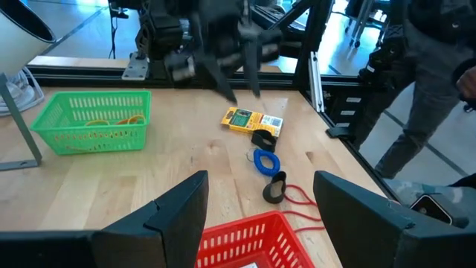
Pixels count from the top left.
How far do the fingertips need to slide left or right to match up with the green basket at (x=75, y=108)? A rough figure will do. Say it as you would aloud.
left by thirty centimetres
How far must the jaws travel forward to reach the level of the green basket? A rough figure will do. Say it as you would aloud.
thirty-one centimetres
find the forward offset of the yellow packet from the fingertips along the gripper's pointing direction
A rough figure will do. Say it as you would aloud.
thirty-seven centimetres
